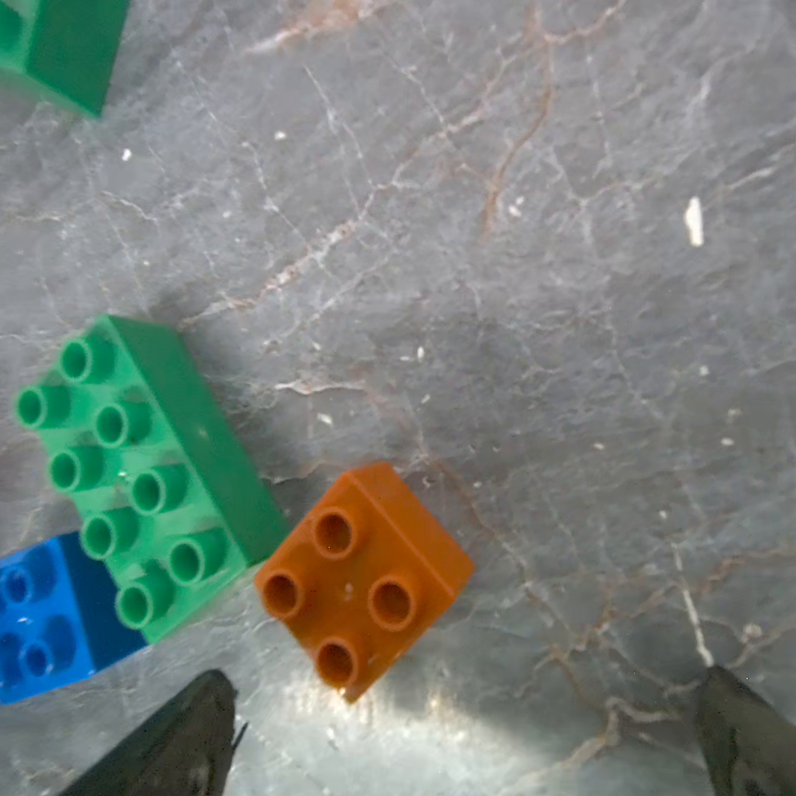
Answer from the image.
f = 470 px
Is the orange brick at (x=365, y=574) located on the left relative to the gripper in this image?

Yes

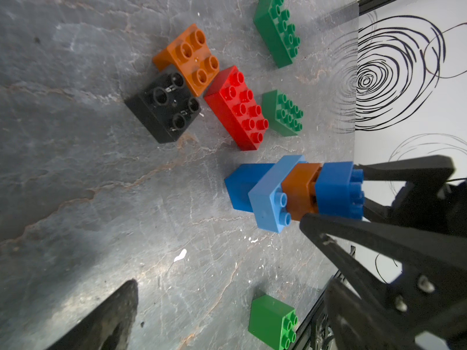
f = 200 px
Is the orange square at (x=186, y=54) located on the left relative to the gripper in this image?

Yes

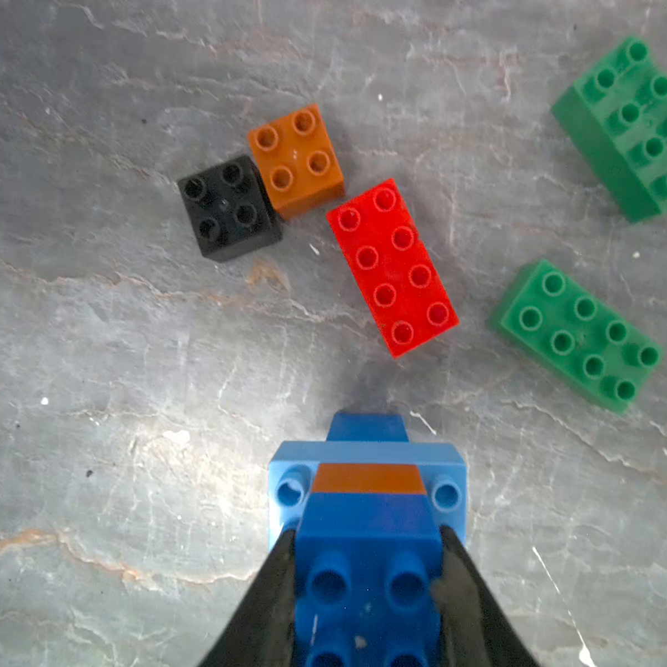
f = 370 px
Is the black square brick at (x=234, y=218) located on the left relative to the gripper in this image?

Yes

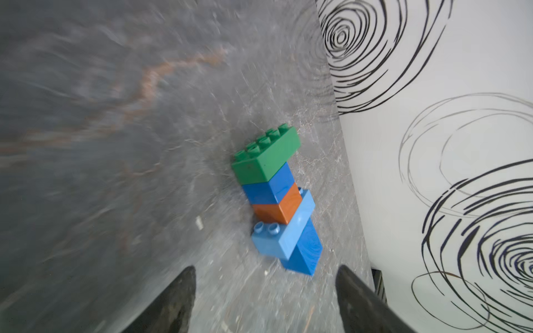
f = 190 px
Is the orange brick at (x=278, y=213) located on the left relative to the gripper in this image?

No

